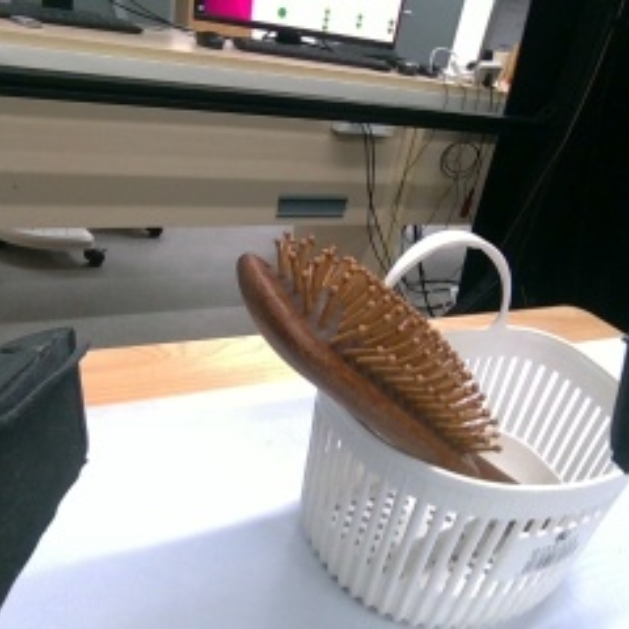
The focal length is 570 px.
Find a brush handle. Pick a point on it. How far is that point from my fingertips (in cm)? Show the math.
Where the fingertips would meet: pixel (335, 352), depth ~ 11.4 cm
Brush handle: pixel (302, 349), depth ~ 18.1 cm
Forward = object depth - fingertip depth = 18.1 - 11.4 = 6.7 cm
Right of the fingertips ~ -0.5 cm
Down from the fingertips ~ 0.4 cm
Total distance = sqrt(forward**2 + right**2 + down**2) = sqrt(6.7**2 + (-0.5)**2 + 0.4**2) = 6.7 cm
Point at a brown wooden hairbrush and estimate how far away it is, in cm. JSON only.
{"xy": [342, 326], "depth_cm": 19.2}
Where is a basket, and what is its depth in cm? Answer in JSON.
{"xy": [449, 546], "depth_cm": 23.3}
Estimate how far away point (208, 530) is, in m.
0.296
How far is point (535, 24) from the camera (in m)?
1.240
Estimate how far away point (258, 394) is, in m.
0.405
